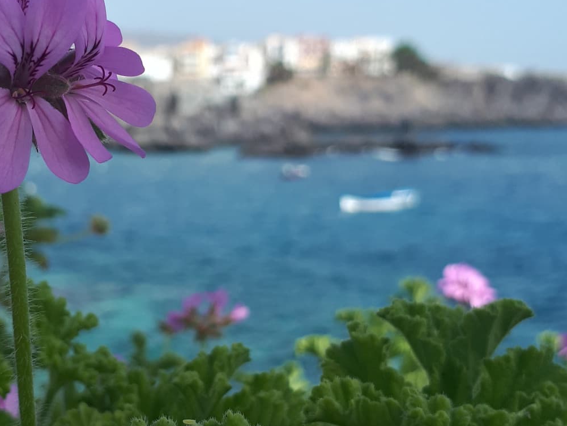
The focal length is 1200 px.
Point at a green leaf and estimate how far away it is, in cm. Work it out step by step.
Pixel: (453, 340)
Edges: (407, 341), (531, 315)
Size in pixels = √((531 − 407)² + (341 − 315)²) = 127 px
Physical size ≈ 4.5 cm
Distance = focal length × physical size ÷ size in pixels = 1200 × 4.5 ÷ 127 = 42.5 cm
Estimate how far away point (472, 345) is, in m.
0.43
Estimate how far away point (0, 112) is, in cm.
41.6
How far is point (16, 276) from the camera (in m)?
0.42
